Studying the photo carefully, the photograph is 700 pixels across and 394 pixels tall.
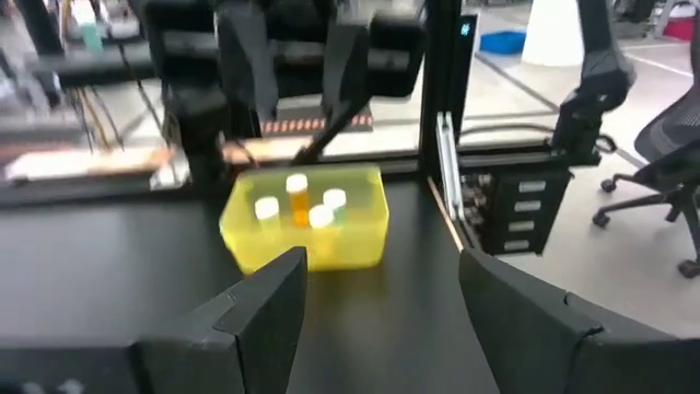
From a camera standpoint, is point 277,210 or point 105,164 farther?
point 105,164

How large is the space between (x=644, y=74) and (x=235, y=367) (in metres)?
4.224

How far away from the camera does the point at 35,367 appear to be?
0.035m

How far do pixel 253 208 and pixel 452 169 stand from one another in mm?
280

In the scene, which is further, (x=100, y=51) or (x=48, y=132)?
(x=48, y=132)

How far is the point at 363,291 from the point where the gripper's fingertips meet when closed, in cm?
28.4

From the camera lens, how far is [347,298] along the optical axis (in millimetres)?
375

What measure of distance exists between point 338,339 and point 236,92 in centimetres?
23.5

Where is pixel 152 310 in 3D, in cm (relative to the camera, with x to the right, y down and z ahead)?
(-21.2, 11.6, 37.1)

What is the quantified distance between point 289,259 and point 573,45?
4.186 meters

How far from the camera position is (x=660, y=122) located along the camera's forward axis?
1525mm

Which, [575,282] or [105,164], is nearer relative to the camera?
[105,164]

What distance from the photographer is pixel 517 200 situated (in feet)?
1.918

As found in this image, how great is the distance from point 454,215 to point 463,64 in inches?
8.26

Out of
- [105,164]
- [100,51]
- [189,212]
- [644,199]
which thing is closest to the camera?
[189,212]

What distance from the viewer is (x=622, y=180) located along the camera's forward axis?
6.019 ft

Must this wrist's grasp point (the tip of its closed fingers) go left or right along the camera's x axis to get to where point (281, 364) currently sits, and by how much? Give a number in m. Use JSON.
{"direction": "left", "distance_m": 0.026}

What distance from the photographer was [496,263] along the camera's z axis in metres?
0.091

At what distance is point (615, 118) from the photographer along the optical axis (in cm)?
243.6

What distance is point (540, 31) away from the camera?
3390 millimetres

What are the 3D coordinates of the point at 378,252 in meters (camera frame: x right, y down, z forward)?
(0.029, 0.059, 0.402)

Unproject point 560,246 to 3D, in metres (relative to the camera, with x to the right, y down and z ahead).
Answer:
(0.914, 0.205, 1.550)

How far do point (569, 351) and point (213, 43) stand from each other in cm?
25.7

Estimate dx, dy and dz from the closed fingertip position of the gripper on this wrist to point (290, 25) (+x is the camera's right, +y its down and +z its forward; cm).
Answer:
(-5.4, -14.0, 13.5)

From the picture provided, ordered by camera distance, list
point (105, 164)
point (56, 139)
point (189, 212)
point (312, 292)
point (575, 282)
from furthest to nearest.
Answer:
point (56, 139) → point (575, 282) → point (105, 164) → point (189, 212) → point (312, 292)

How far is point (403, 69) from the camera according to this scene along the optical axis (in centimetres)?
27.1

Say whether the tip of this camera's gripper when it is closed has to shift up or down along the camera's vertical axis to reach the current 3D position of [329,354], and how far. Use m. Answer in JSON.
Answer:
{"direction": "down", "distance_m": 0.122}
